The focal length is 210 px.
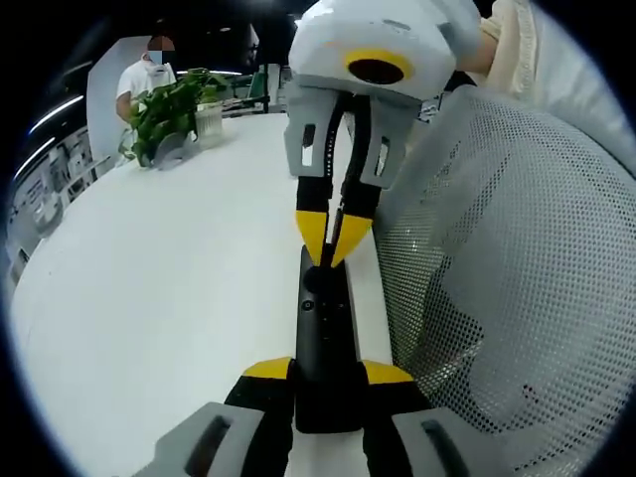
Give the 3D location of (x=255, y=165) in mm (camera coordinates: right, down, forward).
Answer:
(-142, -177, 360)

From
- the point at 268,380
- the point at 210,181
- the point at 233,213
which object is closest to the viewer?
the point at 268,380

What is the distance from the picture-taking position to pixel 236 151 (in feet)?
1.444

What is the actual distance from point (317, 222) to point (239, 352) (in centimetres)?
10.3

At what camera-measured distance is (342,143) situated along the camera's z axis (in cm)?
52.6

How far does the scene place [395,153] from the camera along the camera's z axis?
0.392 feet

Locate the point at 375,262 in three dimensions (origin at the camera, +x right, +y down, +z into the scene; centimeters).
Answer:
(4.2, 0.5, 19.3)

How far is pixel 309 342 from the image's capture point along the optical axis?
0.404 ft

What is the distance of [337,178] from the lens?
32.8 centimetres

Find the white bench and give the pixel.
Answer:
[149, 288]

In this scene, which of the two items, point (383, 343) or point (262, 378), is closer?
point (262, 378)

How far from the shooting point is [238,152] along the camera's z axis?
0.434 m

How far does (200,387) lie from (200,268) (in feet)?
0.358

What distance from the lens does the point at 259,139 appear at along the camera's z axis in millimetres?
534

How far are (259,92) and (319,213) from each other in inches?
69.57

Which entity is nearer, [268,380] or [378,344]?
[268,380]

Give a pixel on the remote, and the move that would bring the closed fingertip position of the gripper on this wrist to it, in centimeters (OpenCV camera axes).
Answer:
[325,328], offset (0.0, -0.5, 0.5)

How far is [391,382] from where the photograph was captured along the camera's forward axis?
7.2 cm

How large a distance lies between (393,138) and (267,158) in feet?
1.161
